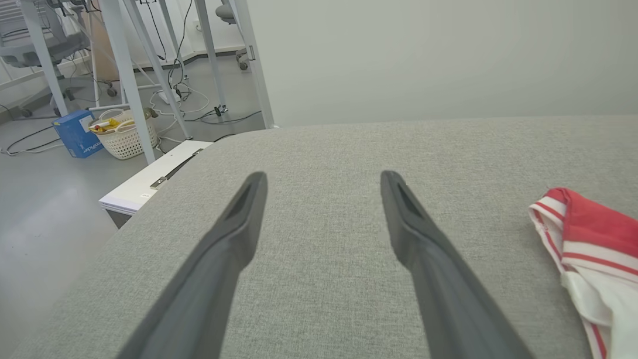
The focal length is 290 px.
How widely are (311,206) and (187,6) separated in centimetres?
304.9

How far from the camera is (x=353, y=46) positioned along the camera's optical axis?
61.5cm

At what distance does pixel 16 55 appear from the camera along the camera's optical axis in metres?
1.846

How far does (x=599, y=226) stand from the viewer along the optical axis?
201 mm

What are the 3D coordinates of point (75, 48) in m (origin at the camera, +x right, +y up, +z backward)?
(-1.829, 0.984, -1.981)

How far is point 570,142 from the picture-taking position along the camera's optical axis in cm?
33.6

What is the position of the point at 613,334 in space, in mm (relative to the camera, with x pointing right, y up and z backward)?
(164, -87, -157)

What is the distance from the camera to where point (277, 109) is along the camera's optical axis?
0.762 m

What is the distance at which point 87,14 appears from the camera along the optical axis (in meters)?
1.966

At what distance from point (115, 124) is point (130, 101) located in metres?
0.346

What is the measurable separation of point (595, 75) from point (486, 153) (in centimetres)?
44.6

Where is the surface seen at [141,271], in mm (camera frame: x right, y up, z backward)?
(-172, -89, -276)

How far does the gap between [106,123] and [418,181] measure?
56.17 inches

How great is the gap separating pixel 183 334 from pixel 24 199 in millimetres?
1801

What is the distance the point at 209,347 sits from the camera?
6.4 centimetres

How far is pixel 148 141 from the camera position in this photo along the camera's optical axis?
108.1 cm

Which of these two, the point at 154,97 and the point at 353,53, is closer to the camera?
the point at 353,53

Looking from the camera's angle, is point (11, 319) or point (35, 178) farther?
point (35, 178)

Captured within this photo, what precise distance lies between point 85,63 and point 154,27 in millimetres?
733

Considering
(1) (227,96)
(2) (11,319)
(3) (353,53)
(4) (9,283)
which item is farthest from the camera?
(1) (227,96)

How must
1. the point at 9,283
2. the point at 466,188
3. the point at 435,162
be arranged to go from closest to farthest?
the point at 466,188, the point at 435,162, the point at 9,283

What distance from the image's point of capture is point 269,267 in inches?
10.03

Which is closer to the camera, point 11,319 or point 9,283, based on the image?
point 11,319
